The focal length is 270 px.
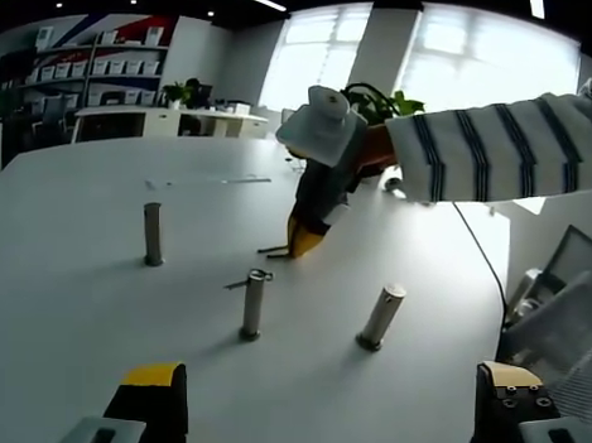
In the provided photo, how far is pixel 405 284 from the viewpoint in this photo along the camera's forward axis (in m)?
0.343

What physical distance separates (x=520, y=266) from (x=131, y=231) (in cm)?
260.7

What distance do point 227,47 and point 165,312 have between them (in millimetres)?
6070

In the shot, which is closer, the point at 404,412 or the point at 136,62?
the point at 404,412

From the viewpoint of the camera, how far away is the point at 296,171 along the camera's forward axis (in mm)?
805

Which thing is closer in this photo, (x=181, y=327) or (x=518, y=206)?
(x=181, y=327)

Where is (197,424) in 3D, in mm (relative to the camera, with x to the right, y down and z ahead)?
(-68, 126, 126)

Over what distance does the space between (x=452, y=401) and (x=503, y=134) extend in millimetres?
268

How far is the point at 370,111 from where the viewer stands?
857 millimetres

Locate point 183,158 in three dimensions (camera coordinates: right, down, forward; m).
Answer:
(-0.314, -0.180, 0.687)

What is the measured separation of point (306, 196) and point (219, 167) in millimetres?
419

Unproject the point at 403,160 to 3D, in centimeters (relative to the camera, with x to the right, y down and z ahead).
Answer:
(11.2, -6.7, 26.3)

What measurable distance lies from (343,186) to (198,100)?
3842mm

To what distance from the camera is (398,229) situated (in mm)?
548

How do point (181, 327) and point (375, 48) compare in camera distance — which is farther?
point (375, 48)

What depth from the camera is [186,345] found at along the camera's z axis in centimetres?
18.4

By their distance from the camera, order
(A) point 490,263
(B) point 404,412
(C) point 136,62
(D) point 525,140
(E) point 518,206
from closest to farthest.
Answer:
(B) point 404,412
(D) point 525,140
(A) point 490,263
(E) point 518,206
(C) point 136,62

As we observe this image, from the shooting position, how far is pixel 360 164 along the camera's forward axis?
0.272 meters

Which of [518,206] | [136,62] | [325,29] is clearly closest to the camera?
[518,206]

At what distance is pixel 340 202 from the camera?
0.951 ft

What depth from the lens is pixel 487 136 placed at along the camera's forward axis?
21.2 cm

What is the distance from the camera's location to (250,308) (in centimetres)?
19.4

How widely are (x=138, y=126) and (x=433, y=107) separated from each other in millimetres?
3170
